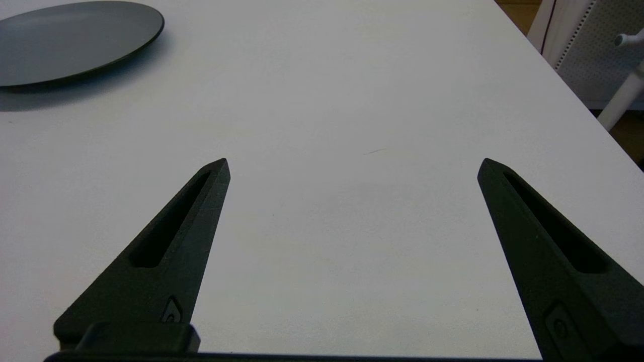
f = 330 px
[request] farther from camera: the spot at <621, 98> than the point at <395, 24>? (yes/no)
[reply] Yes
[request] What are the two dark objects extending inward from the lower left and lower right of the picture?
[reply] They are the fingers of the gripper.
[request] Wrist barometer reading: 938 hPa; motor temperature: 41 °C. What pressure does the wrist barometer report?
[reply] The wrist barometer reports a pressure of 938 hPa.
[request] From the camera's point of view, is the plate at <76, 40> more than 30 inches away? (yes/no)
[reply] No
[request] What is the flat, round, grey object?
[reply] It appears to be a plate.
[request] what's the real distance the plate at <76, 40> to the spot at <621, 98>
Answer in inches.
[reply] Between the plate at <76, 40> and the spot at <621, 98>, the distance is 54.2 inches.
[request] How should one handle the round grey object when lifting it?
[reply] It should be grasped gently by its rim and kept level as it is raised.
